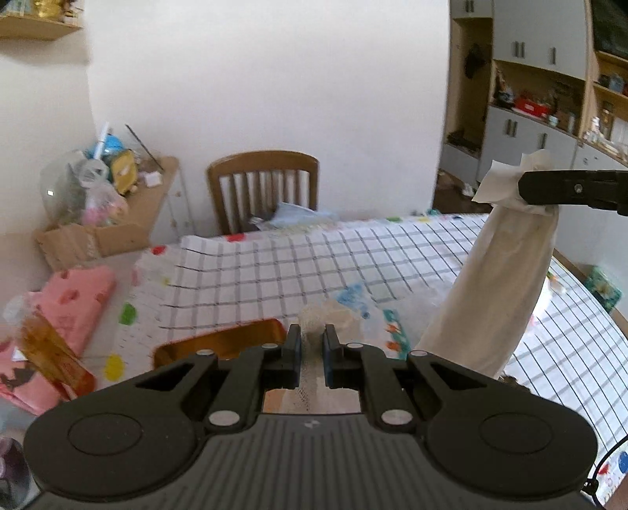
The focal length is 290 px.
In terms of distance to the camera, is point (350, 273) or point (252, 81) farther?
point (252, 81)

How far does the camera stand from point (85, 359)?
1.205 ft

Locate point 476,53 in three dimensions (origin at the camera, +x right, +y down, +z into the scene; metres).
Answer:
(1.717, -2.162, 2.118)

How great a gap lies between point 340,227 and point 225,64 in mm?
819

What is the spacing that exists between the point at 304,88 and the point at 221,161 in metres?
0.447

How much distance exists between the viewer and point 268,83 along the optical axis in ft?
3.280

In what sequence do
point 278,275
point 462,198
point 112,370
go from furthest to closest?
point 462,198 → point 278,275 → point 112,370

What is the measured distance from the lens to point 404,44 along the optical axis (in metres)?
0.990

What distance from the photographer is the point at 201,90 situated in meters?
0.946

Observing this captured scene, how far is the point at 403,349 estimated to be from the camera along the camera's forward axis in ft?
1.248

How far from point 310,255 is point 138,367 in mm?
383

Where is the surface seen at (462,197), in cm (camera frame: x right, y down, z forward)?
(147.1, -61.9, 254.1)

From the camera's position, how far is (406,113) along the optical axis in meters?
1.201

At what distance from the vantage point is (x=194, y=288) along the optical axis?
20.08 inches

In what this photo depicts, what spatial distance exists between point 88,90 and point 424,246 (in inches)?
51.97

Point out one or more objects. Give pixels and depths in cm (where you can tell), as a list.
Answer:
- cluttered side cabinet [117,196]: 68.5 cm
- pink folded cloth [74,302]: 44.7 cm
- cream cloth [495,290]
- amber bottle [54,353]
- wooden chair [263,184]: 120.8 cm
- checked tablecloth [274,270]: 55.5 cm

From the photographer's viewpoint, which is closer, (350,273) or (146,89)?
(350,273)

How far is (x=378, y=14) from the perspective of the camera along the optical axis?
0.886 meters
